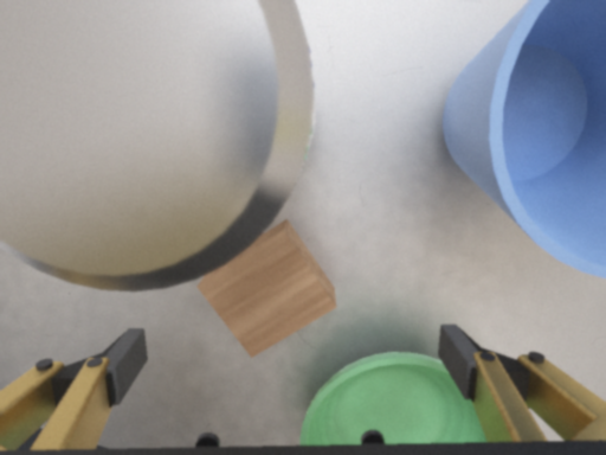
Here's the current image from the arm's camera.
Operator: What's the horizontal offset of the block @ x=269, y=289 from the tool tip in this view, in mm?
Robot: 11 mm left.
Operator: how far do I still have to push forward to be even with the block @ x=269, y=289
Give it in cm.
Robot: 2.8 cm.
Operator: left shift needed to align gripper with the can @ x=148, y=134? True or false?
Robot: True.
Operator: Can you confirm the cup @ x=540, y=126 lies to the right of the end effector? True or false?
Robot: True.
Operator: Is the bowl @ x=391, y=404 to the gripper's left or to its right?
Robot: Right.
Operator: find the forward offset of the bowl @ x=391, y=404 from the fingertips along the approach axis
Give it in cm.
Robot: 4.3 cm.
